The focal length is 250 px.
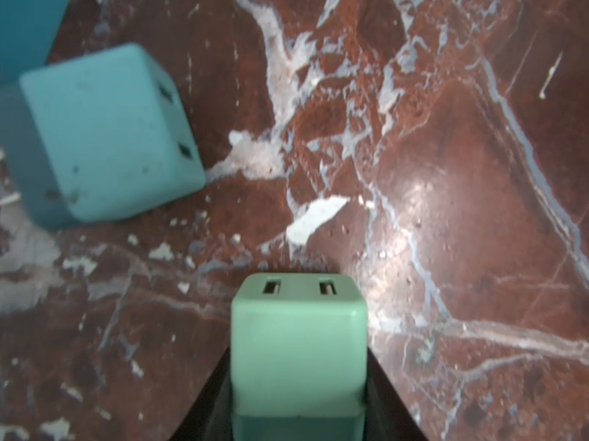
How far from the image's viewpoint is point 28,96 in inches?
2.75

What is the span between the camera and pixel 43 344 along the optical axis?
104mm

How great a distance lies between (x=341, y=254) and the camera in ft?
0.33

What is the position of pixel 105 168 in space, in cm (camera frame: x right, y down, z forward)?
(-5.2, -1.4, 7.1)

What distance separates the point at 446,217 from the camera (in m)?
0.10

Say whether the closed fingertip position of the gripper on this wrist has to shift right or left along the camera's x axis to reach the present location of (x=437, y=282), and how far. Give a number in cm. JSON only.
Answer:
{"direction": "right", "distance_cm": 5.5}

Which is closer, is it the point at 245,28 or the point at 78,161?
the point at 78,161

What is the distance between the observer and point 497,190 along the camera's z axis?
96 millimetres

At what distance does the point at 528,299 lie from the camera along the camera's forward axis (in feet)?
0.33

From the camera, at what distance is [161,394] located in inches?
4.11

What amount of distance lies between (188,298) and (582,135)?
16.9cm

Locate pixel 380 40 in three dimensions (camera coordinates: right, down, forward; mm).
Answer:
(33, -64, 93)

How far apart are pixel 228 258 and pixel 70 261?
6.2 centimetres

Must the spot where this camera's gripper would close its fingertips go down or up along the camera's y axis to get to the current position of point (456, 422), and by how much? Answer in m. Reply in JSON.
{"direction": "down", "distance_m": 0.031}

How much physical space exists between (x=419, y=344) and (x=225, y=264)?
0.281 feet

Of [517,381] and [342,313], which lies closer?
[342,313]

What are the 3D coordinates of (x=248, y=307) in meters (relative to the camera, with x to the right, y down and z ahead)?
(-0.013, 0.023, 0.070)

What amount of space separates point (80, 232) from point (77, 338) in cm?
4.0

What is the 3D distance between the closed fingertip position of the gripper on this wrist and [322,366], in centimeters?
2.7

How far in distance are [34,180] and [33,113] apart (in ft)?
0.06

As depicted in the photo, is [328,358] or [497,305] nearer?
[328,358]

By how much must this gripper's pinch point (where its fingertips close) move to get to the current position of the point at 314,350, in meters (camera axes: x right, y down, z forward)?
(0.003, -0.016, -0.024)

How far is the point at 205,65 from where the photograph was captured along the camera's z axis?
9.4cm

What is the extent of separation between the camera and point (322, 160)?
0.10 meters

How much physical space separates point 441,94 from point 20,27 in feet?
0.50
